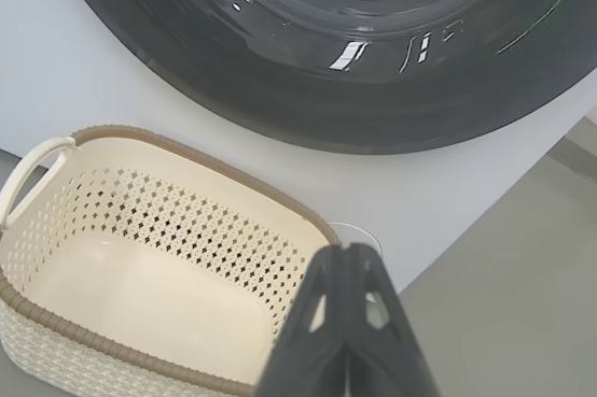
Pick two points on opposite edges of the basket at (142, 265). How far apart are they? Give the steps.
Actual size ≈ 22.8 cm
Edges: (78, 395), (199, 153)
Size in pixels = √((199 - 78)² + (395 - 153)²) = 271 px
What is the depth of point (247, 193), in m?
0.53
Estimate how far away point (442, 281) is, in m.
0.78
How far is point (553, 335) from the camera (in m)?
0.83
